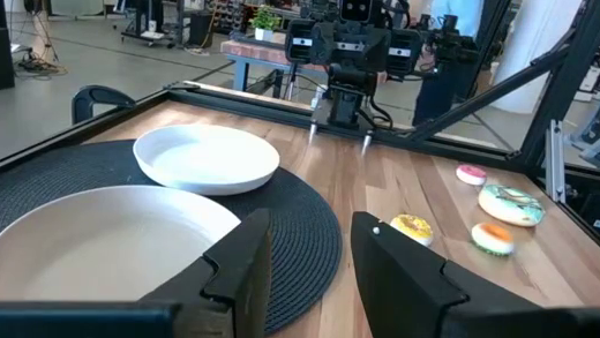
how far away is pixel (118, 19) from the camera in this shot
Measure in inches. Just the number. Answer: 201.4
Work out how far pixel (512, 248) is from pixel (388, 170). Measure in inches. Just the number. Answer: 9.2
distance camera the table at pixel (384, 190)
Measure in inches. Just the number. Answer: 21.9
